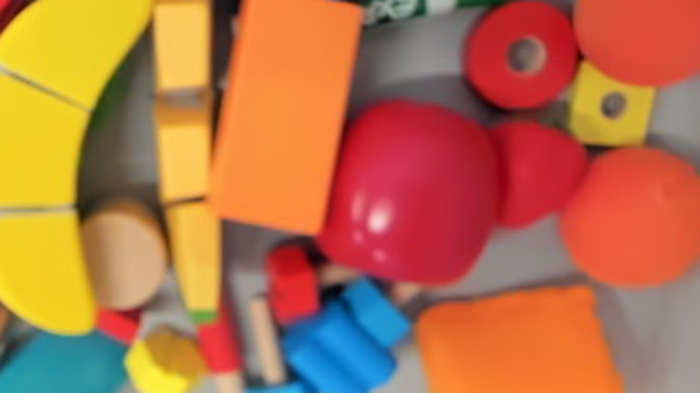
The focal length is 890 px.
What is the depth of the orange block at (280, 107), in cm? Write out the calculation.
Physical size ~ 4.7 cm
Opposite edges: (224, 97), (342, 119)
Size in pixels = sqrt((342 - 224)**2 + (119 - 97)**2) = 120 px
Distance from the camera = focal length * physical size / size in pixels = 890 * 4.7 / 120 = 34.9 cm
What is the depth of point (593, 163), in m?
0.401
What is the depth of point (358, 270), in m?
0.372
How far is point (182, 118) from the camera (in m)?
0.363
